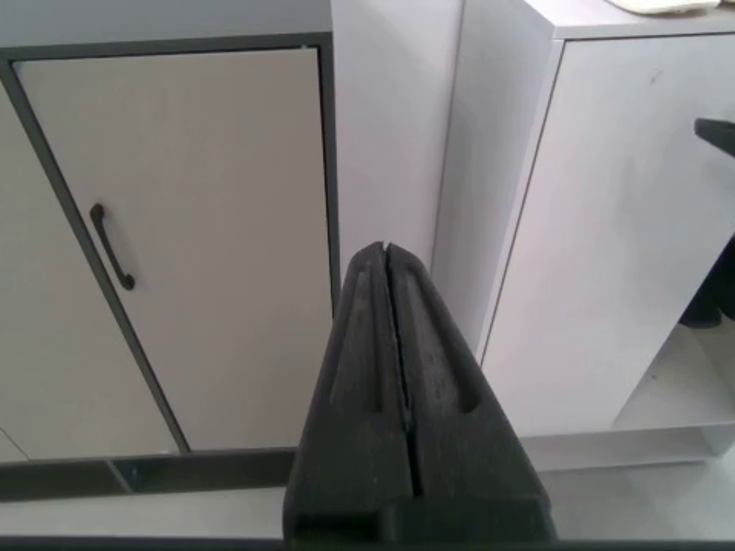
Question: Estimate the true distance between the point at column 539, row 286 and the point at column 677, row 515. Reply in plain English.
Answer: Around 0.589 metres.

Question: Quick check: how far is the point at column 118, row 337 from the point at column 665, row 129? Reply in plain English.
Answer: It's about 0.593 metres.

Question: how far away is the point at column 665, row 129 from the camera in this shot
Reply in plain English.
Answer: About 0.451 metres from the camera.

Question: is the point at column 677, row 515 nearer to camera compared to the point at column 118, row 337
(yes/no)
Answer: No.

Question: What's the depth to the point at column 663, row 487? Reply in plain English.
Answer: I'd estimate 0.896 metres.

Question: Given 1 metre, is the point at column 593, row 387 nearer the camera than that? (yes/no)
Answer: Yes.

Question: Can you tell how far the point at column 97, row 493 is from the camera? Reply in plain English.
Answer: The camera is 0.833 metres from the point at column 97, row 493.

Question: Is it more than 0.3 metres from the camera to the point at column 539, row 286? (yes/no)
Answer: Yes.

